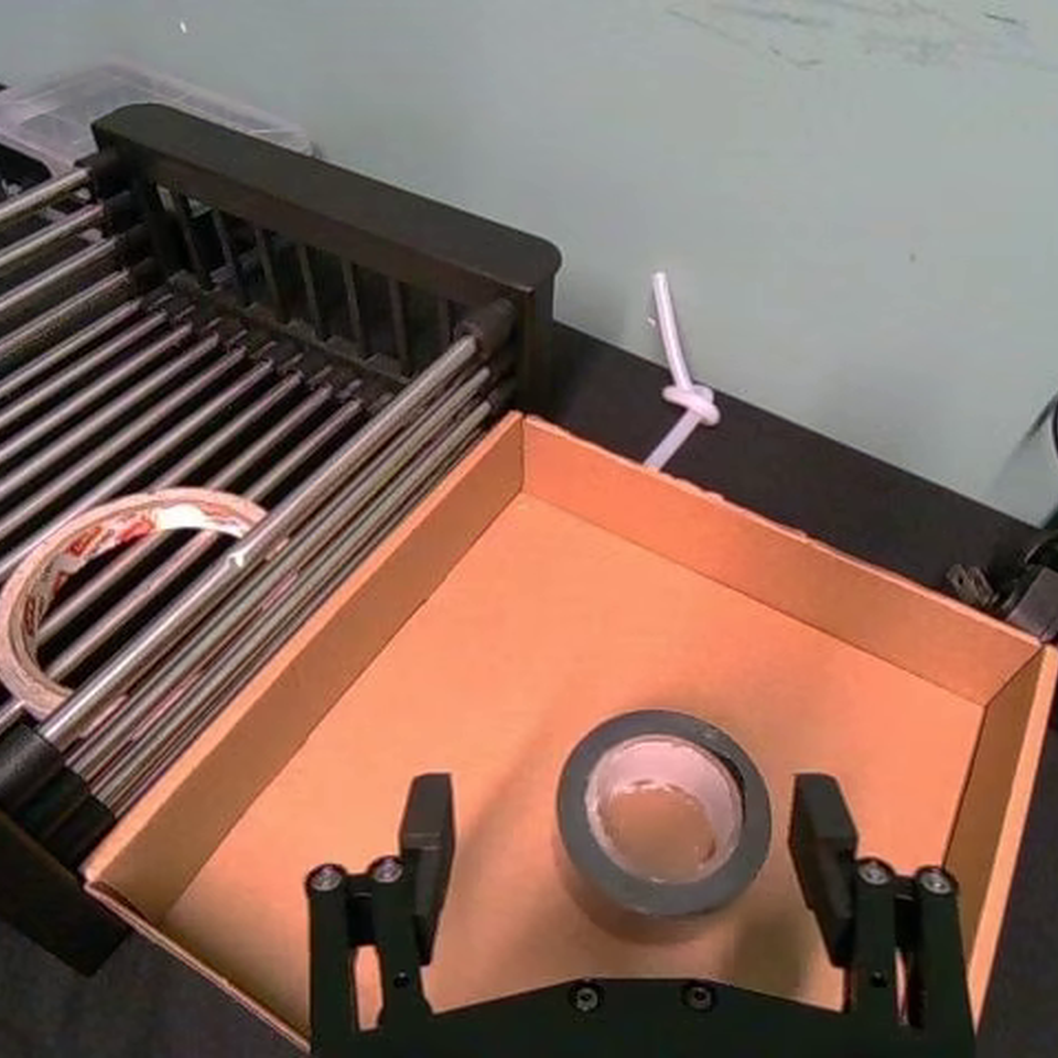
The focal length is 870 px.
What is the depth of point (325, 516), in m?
0.25
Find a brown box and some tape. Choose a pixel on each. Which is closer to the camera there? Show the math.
Brown box: pixel (567, 589), depth ≈ 31.7 cm
Tape: pixel (664, 803), depth ≈ 26.5 cm
Comparison: 26.5 < 31.7
Closer: tape
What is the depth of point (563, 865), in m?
0.25
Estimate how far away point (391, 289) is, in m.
0.33
